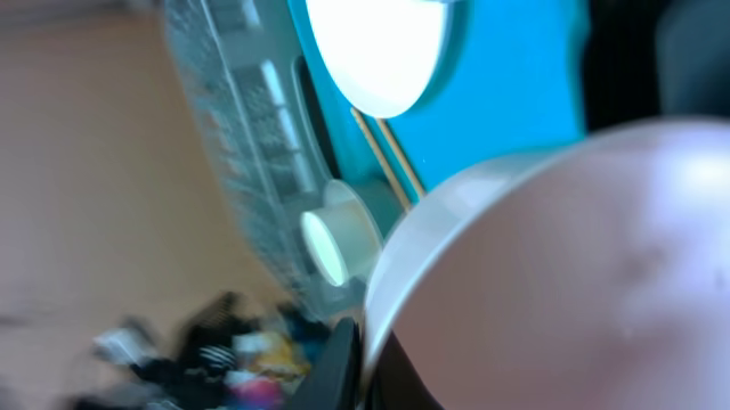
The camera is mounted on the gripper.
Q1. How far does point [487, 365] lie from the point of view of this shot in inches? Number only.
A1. 4.4

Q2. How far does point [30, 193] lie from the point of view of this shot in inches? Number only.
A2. 31.2

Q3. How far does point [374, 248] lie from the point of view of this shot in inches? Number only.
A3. 13.5

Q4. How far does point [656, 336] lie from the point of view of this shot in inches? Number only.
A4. 4.3

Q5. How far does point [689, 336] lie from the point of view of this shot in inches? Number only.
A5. 4.2

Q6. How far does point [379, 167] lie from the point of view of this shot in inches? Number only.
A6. 14.8

